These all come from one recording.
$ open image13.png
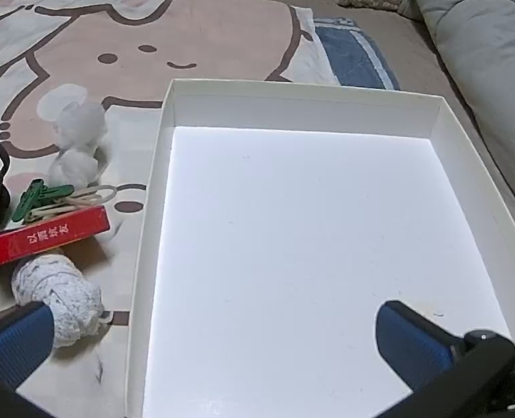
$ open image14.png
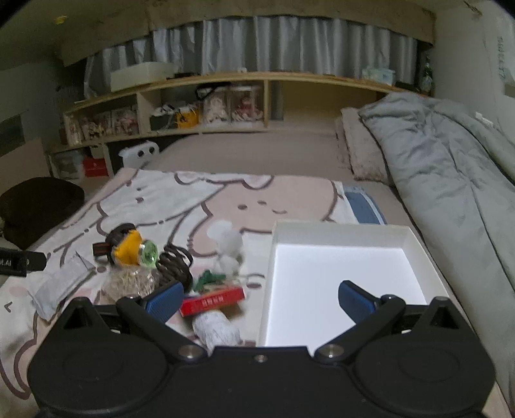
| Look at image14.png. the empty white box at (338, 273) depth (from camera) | 0.383 meters |
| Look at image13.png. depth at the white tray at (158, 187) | 0.376 meters |
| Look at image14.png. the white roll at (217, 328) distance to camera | 0.266 meters |
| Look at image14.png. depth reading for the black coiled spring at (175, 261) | 0.337 meters |
